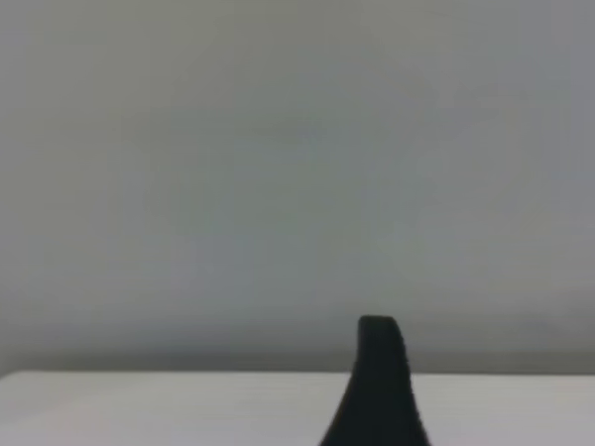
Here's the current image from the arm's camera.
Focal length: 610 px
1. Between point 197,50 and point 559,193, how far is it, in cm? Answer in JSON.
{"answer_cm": 30}
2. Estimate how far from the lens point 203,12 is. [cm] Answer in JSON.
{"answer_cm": 40}
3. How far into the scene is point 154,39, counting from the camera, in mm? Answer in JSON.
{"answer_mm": 408}
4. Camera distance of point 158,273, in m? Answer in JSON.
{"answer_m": 0.54}
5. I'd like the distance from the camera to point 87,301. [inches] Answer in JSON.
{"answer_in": 22}
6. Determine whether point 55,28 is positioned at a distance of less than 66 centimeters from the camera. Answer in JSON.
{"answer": true}
